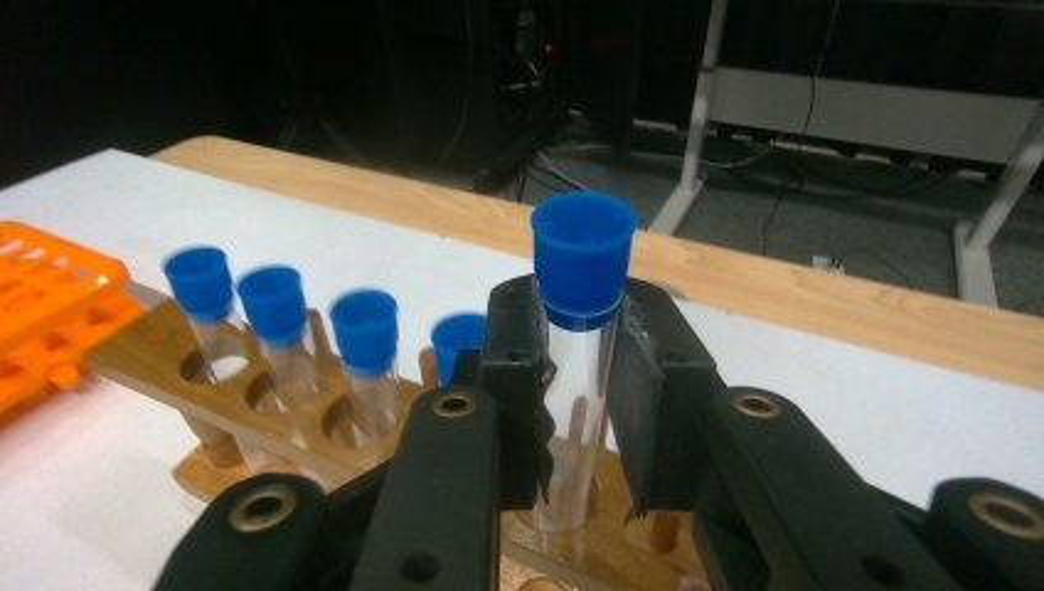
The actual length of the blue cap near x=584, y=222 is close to 1.9 cm.
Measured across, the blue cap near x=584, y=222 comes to 1.2 cm.
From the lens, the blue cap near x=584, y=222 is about 7.5 cm away.
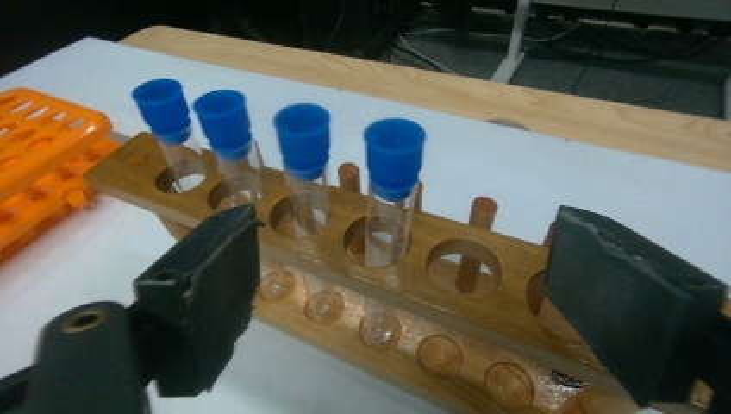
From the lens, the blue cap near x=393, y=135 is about 10.2 cm away.
